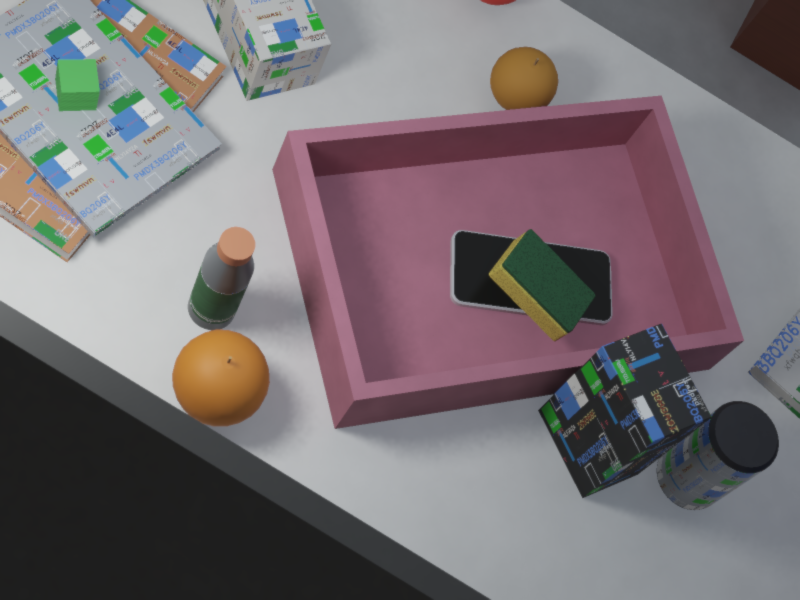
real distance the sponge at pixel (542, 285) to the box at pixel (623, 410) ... 0.2m
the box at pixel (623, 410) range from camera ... 1.4m
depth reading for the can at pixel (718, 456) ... 1.4m
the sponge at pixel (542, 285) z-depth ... 1.5m
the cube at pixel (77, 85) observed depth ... 1.4m
